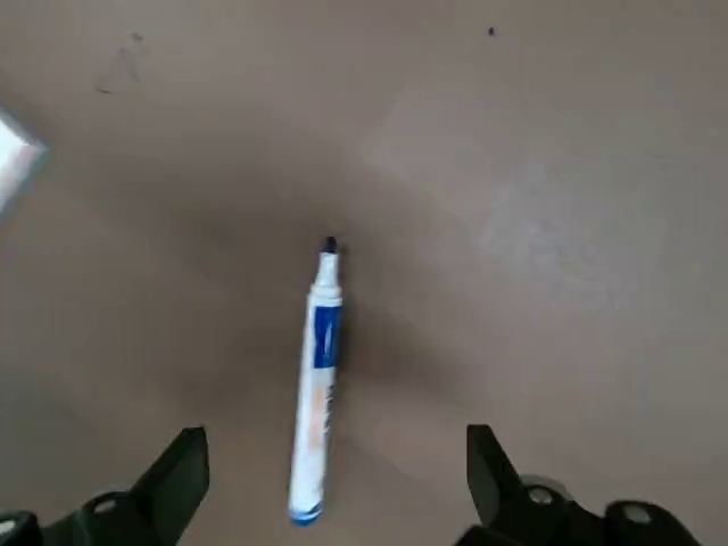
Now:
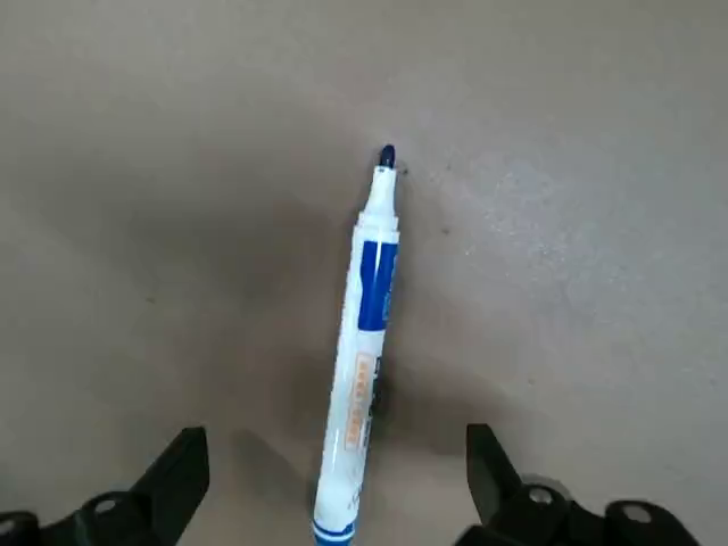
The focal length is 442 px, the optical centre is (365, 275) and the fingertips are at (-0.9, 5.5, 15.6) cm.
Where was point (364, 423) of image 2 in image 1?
[322, 433]
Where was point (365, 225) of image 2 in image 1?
[316, 294]
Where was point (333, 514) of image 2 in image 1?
[304, 500]
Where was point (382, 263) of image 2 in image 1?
[330, 321]
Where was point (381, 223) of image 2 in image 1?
[328, 293]
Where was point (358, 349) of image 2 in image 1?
[315, 382]
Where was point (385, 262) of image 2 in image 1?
[332, 320]
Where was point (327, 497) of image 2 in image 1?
[297, 488]
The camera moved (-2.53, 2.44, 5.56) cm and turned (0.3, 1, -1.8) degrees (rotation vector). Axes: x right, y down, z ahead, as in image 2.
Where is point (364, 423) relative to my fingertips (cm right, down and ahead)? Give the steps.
Same point in image 1: (322, 433)
Lens distortion: small
With the camera's turn undone = (322, 433) rotated by (-0.3, -1, 1.8) degrees = (309, 434)
Disparity in x = 309 − 364 = -55 px
Pixels from centre = 309 − 365 = -56 px
Depth = (focal length × move right − pixels from centre × move ahead) ÷ disparity = (442 × (-2.53) − (-56) × 5.56) ÷ (-55) = (-1118.26 − (-311.36)) ÷ (-55) = -806.9 ÷ (-55) = 14.7 cm
Right of the camera = (x − centre x) × depth ÷ focal length = (364 − 365) × 14.7 ÷ 442 = 0.0 cm
Down from the camera = (y − centre y) × depth ÷ focal length = (423 − 275) × 14.7 ÷ 442 = 4.9 cm
Offset = (right, down, depth) − fingertips = (0.0, 4.9, 14.7) − (-0.9, 5.5, 15.6) = (0.9, -0.6, -0.9) cm
Between the fingers? yes
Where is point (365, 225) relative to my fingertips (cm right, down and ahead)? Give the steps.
Same point in image 1: (316, 294)
Lens distortion: small
With the camera's turn undone = (316, 294) rotated by (-0.3, -1, 1.8) degrees = (308, 295)
Disparity in y = 295 − 225 = 70 px
Pixels from centre = 295 − 275 = 20 px
Depth = (focal length × move down − pixels from centre × move ahead) ÷ disparity = (442 × 2.44 − 20 × 5.56) ÷ 70 = (1078.48 − 111.2) ÷ 70 = 967.28 ÷ 70 = 13.8 cm
Right of the camera = (x − centre x) × depth ÷ focal length = (365 − 365) × 13.8 ÷ 442 = 0.0 cm
Down from the camera = (y − centre y) × depth ÷ focal length = (225 − 275) × 13.8 ÷ 442 = -1.6 cm
Offset = (right, down, depth) − fingertips = (0.0, -1.6, 13.8) − (-0.9, 5.5, 15.6) = (0.9, -7.1, -1.8) cm
Between the fingers? no
